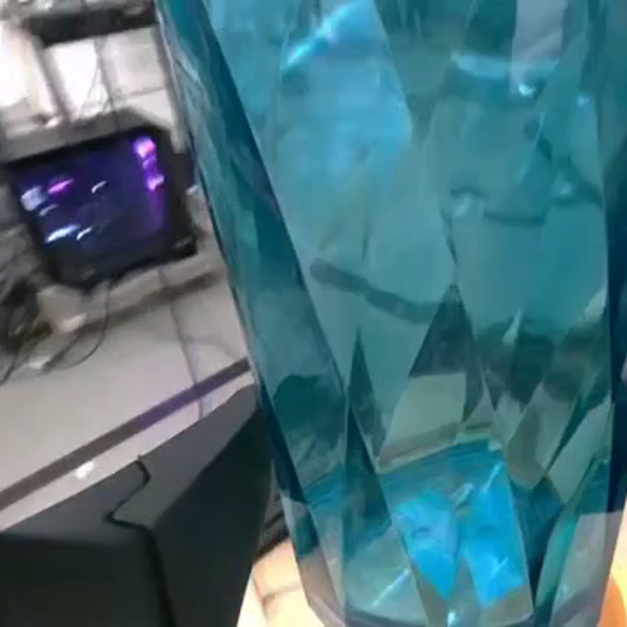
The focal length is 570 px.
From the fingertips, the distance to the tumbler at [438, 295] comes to 0.044 m.
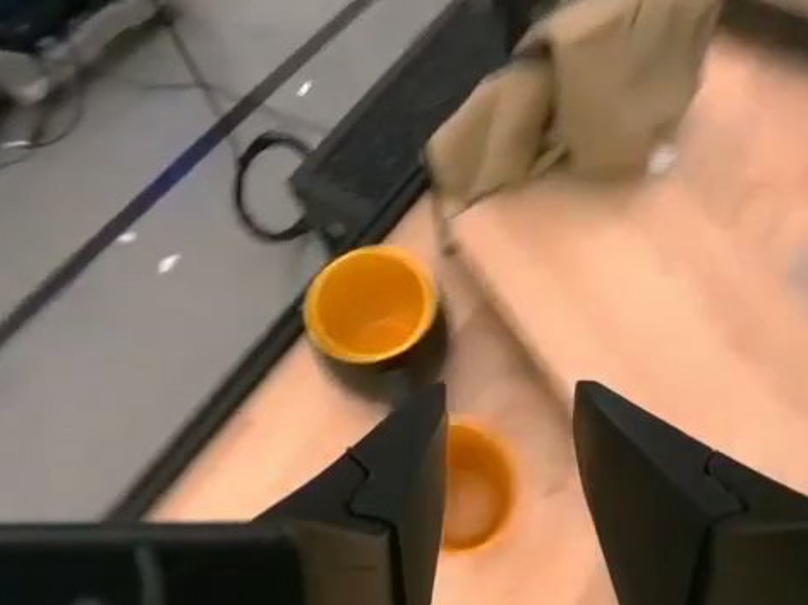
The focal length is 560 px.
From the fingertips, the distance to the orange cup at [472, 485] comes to 0.323 m.
